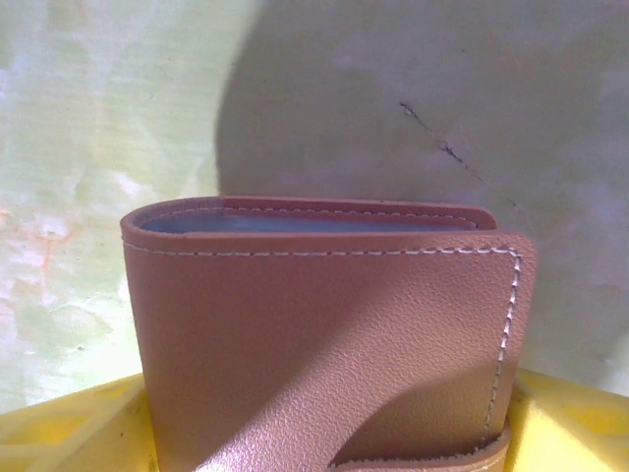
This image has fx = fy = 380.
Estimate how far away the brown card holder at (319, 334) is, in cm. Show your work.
True span ~ 6.8 cm
Edges: (138, 334), (523, 334)
Apparent span = 523 - 138 = 385 px
Depth = focal length * true span / apparent span = 380 * 6.8 / 385 = 6.7 cm
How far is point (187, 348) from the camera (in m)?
0.064
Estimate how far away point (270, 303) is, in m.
0.061
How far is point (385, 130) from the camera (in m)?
0.080
